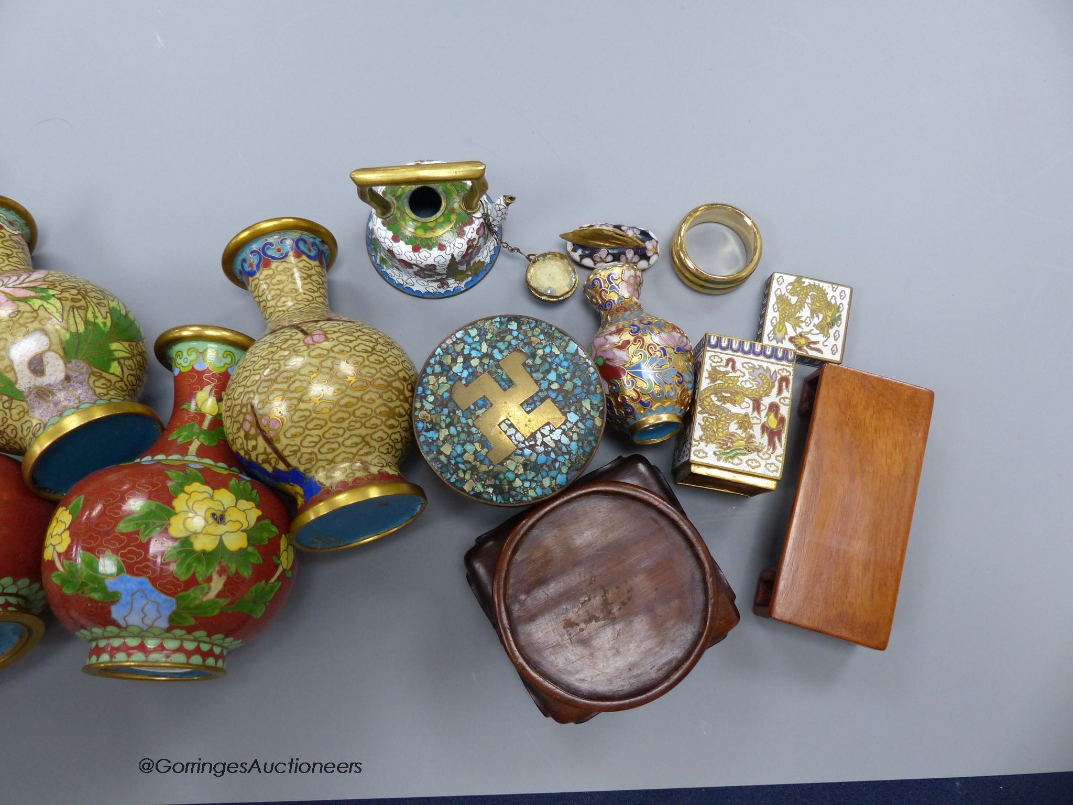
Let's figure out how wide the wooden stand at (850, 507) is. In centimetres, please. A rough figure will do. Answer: 6 centimetres, roughly.
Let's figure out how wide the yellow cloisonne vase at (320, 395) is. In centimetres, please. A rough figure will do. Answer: 9 centimetres, roughly.
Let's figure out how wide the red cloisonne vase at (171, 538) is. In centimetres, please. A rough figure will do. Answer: 10 centimetres, roughly.
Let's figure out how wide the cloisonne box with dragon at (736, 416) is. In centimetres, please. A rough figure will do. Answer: 5 centimetres, roughly.
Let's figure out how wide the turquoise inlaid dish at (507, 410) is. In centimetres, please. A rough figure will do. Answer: 8 centimetres, roughly.
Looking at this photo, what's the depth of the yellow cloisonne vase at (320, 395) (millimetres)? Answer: About 312 millimetres.
